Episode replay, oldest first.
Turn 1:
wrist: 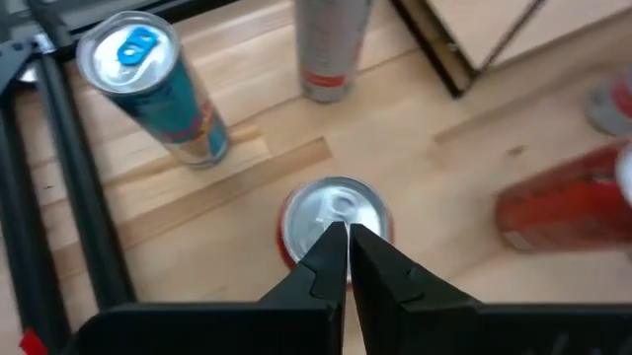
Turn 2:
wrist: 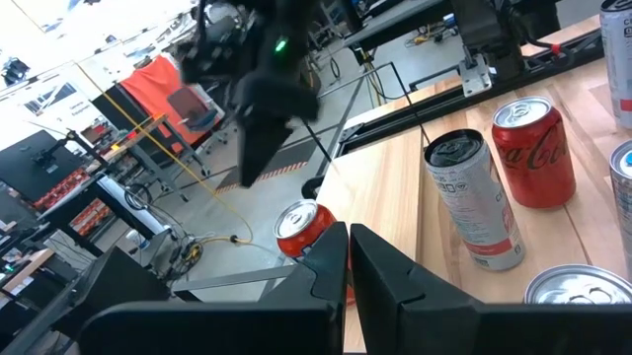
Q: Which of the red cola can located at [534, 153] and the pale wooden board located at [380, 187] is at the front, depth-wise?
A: The red cola can
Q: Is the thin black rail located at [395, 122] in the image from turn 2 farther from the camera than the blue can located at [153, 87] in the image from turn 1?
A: Yes
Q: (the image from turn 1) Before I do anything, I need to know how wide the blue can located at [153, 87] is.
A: 0.047 metres
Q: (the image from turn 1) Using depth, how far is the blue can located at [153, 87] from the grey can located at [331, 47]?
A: 0.126 metres
